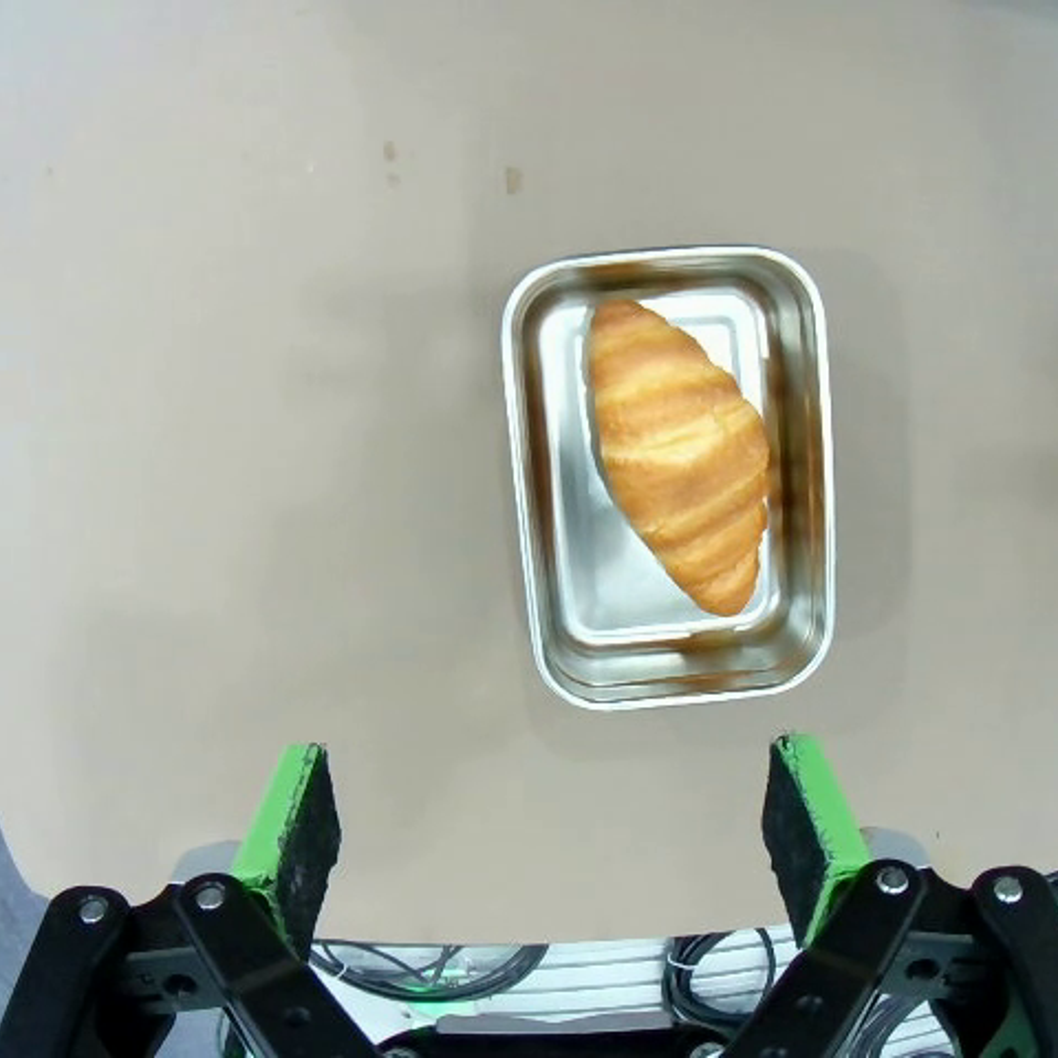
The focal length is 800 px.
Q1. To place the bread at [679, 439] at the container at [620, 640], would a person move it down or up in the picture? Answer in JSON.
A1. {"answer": "down"}

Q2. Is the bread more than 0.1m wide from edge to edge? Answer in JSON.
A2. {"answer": false}

